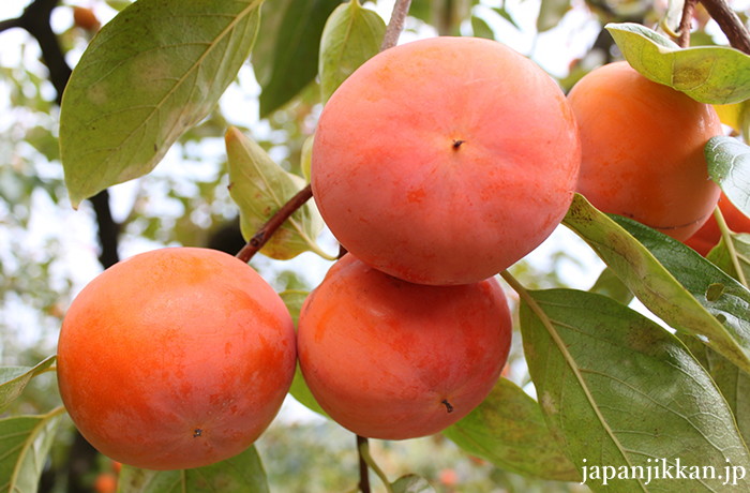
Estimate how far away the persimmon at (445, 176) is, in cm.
26.0
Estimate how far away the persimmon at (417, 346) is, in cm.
29.7
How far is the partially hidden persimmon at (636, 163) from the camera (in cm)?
30.5
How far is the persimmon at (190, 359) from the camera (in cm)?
28.9
